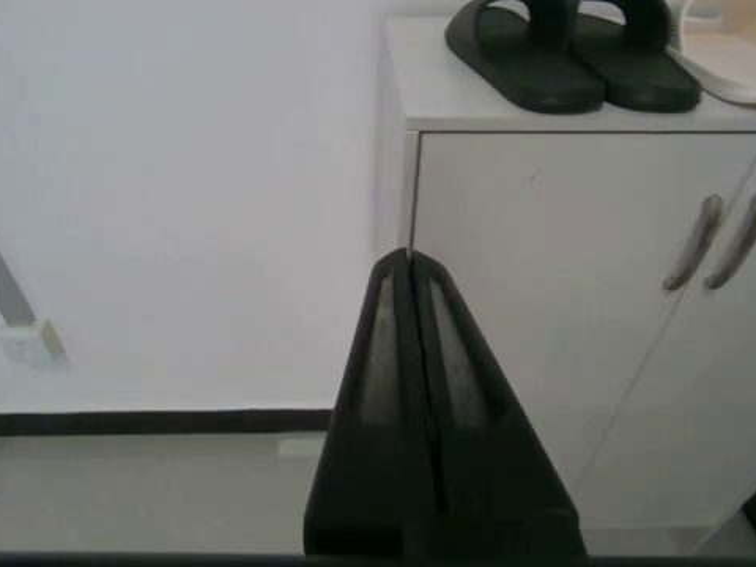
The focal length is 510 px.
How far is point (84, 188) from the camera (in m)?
0.592
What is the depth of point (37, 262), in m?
0.656
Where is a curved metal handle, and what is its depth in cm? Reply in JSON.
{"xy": [706, 227], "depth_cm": 34.8}
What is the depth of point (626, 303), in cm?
40.0
